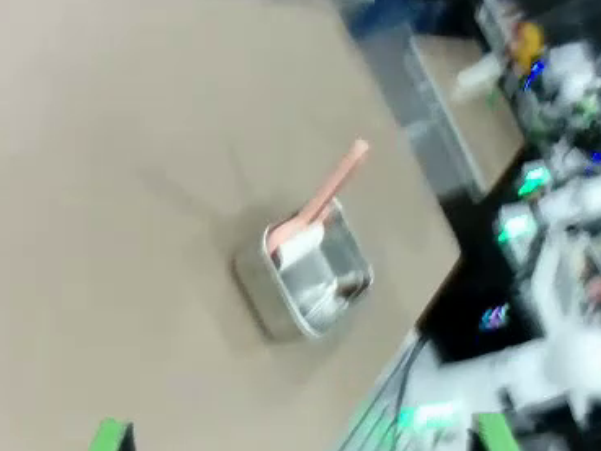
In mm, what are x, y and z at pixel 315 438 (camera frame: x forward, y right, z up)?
(603, 16, -227)

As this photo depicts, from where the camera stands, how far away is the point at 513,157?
2.502 m

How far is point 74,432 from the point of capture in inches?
15.60

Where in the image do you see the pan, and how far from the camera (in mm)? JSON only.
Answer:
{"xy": [305, 282], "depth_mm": 699}

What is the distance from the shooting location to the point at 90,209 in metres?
0.491

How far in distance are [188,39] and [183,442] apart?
0.475m

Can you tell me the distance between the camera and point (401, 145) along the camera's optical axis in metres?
1.126

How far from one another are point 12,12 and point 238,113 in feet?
1.021

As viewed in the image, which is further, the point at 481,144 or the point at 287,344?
the point at 481,144

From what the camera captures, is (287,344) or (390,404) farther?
(390,404)

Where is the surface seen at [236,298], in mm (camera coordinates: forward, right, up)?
(593, -64, -74)

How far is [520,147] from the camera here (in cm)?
277.4

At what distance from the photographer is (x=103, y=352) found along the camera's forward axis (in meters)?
0.446

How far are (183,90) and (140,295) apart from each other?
0.871 feet

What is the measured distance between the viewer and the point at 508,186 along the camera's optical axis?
7.169ft

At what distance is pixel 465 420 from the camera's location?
1013 millimetres

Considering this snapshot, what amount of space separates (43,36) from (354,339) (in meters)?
0.504

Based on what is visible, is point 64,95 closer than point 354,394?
Yes
